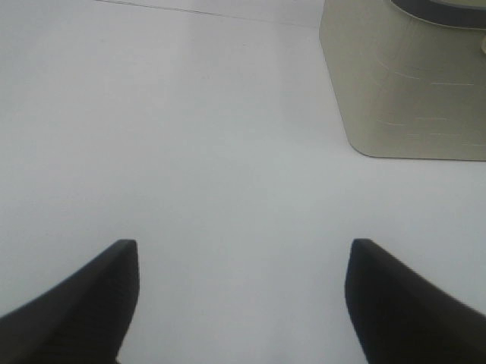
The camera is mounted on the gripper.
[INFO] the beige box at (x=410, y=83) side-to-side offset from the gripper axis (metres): right 0.17
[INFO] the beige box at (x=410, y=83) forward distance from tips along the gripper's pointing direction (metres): 0.28
